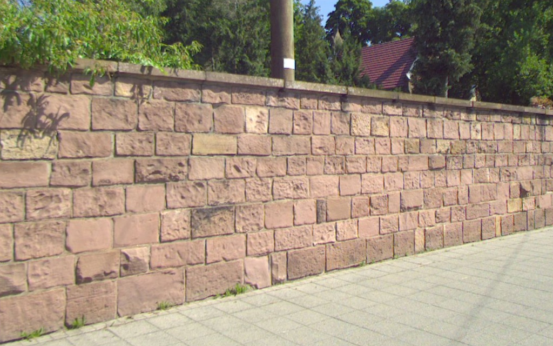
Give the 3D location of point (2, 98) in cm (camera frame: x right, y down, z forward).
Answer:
(-188, -50, 371)

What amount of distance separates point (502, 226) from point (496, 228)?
220 mm

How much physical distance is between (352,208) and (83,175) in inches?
118

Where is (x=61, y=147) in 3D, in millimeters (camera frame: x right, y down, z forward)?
(-1582, -183, 3974)

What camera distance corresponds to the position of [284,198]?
5.34 meters

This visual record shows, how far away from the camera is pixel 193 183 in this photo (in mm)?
4689

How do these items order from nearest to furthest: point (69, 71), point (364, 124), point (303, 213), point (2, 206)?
point (2, 206)
point (69, 71)
point (303, 213)
point (364, 124)

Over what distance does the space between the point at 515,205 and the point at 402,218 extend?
2838mm

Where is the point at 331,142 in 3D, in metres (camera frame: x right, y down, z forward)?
(0.59, -0.31, 5.73)

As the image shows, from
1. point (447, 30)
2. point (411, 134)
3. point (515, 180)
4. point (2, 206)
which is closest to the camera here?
point (2, 206)

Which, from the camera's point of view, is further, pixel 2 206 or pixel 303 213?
pixel 303 213

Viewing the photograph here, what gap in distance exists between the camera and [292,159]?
540 centimetres

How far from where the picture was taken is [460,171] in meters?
7.35

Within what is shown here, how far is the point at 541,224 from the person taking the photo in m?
8.86

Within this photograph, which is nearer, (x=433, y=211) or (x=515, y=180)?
(x=433, y=211)

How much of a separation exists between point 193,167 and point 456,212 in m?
4.17

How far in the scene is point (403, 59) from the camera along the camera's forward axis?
48.5 metres

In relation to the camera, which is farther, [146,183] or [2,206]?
[146,183]

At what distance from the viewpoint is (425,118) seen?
6.81 m

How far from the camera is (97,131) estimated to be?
4.15 metres

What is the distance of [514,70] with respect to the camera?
2605cm

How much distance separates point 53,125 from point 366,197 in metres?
3.49

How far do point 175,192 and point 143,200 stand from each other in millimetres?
294
